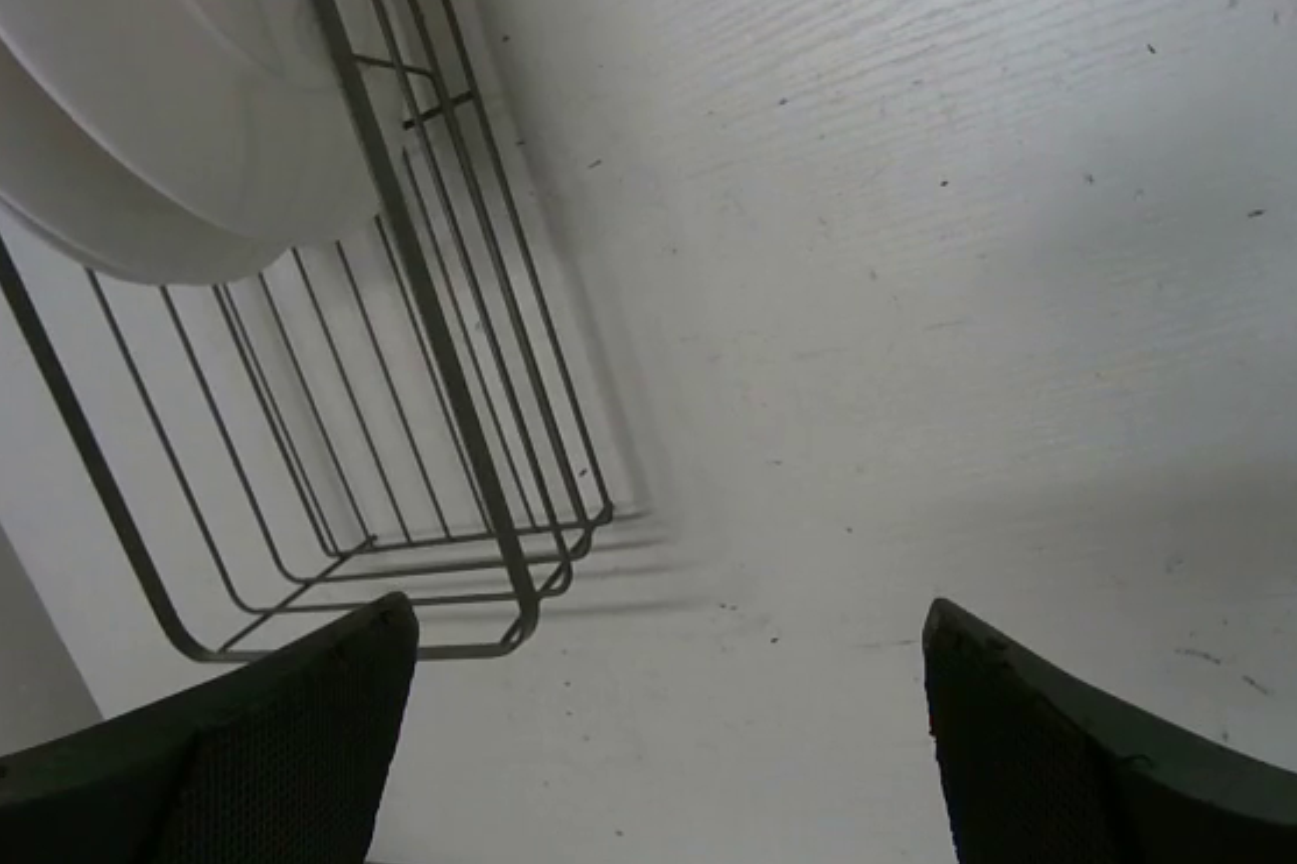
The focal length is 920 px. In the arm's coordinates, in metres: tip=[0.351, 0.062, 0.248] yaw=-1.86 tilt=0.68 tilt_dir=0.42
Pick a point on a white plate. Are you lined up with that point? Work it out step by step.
White plate: pixel (180, 52)
Spot straight below the gripper: (979, 352)
Error right in the image ≈ -0.227 m
Error up in the image ≈ 0.097 m
Image right, in the arm's axes = (cos(yaw), sin(yaw)) = (cos(-1.86), sin(-1.86)) = (-0.285, -0.958)
Image up, in the arm's axes = (-sin(yaw), cos(yaw)) = (0.958, -0.285)
Move = error right × image right + error up × image up = -0.227 × (-0.285, -0.958) + 0.097 × (0.958, -0.285) = (0.158, 0.190) m
Goal = tip + move = (0.351, 0.062) + (0.158, 0.190) = (0.509, 0.252) m
Length of the move = √(0.158² + 0.190²) = 0.247 m
Lined up (within 0.02 m)? 0.247 ≥ 0.02, so no
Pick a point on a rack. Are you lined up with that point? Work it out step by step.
Rack: pixel (336, 429)
Spot straight below the gripper: (979, 352)
Error right in the image ≈ -0.353 m
Error up in the image ≈ -0.082 m
Image right, in the arm's axes = (cos(yaw), sin(yaw)) = (cos(-1.86), sin(-1.86)) = (-0.285, -0.958)
Image up, in the arm's axes = (-sin(yaw), cos(yaw)) = (0.958, -0.285)
Move = error right × image right + error up × image up = -0.353 × (-0.285, -0.958) + (-0.082) × (0.958, -0.285) = (0.022, 0.362) m
Goal = tip + move = (0.351, 0.062) + (0.022, 0.362) = (0.373, 0.424) m
Length of the move = √(0.022² + 0.362²) = 0.363 m
Lined up (within 0.02 m)? 0.363 ≥ 0.02, so no
